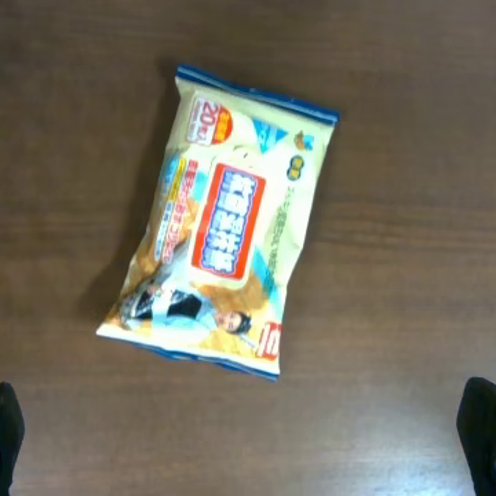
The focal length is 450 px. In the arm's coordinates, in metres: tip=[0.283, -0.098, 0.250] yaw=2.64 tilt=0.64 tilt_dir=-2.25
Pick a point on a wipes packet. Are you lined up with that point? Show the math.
Wipes packet: at (197, 309)
Where the gripper would land if it went straight down: (200, 350)
Offset right in the image ~ -0.002 m
Offset up in the image ~ 0.029 m
Image right, in the arm's axes = (cos(yaw), sin(yaw)) = (cos(2.64), sin(2.64)) = (-0.877, 0.481)
Image up, in the arm's axes = (-sin(yaw), cos(yaw)) = (-0.481, -0.877)
Move = offset right * image right + offset up * image up = -0.002 * (-0.877, 0.481) + 0.029 * (-0.481, -0.877) = (-0.012, -0.026) m
New position = tip + move = (0.283, -0.098) + (-0.012, -0.026) = (0.271, -0.124) m
Length of the move = sqrt((-0.012)**2 + (-0.026)**2) = 0.029 m
Lined up (within 0.02 m)? 0.029 >= 0.02, so no
